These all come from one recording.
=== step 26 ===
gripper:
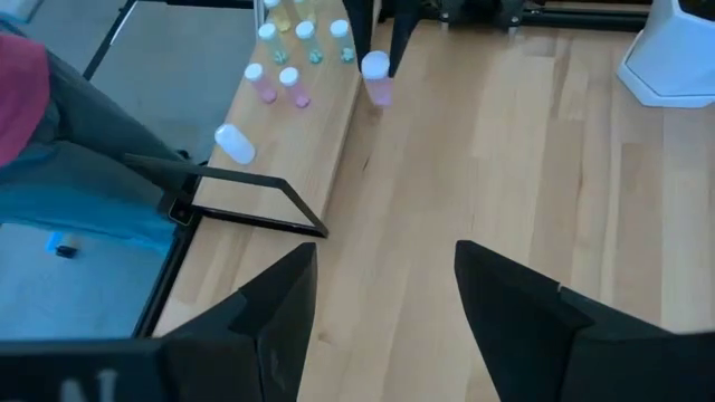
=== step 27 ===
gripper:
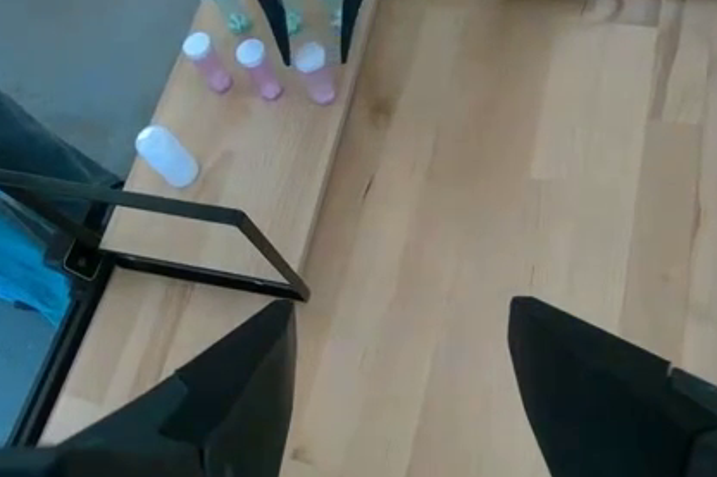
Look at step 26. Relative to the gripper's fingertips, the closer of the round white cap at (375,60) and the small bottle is the round white cap.
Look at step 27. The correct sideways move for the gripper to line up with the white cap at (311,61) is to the left.
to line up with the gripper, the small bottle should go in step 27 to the right.
